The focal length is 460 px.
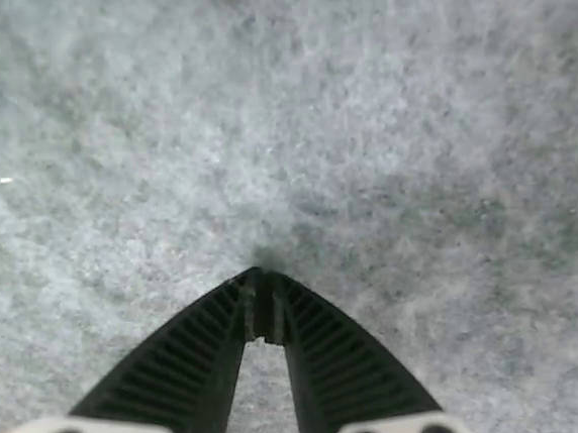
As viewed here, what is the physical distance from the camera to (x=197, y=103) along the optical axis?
104mm

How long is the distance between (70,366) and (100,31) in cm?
9.7

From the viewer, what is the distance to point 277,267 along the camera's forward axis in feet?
0.400

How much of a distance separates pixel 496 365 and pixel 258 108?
3.90 inches

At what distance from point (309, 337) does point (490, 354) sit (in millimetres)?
63

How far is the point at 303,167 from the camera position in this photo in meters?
0.110

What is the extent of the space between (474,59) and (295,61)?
3.9 cm

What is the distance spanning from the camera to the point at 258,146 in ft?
0.355

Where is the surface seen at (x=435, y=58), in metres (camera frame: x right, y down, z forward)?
(0.032, -0.035, 0.100)

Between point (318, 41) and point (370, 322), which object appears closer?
point (318, 41)

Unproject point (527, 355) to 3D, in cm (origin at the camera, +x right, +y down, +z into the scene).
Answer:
(6.8, 3.9, 13.2)

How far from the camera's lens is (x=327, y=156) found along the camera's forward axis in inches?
4.29

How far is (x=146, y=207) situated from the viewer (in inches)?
4.58

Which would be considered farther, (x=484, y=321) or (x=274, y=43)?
(x=484, y=321)

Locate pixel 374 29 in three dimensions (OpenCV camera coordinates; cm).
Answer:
(1.8, -4.0, 9.7)

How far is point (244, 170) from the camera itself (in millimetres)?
111

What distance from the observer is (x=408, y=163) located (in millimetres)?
109

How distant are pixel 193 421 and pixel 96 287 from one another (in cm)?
6.2

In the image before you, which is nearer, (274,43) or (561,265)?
(274,43)

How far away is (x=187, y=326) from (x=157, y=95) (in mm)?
52

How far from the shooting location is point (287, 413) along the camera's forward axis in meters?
0.143
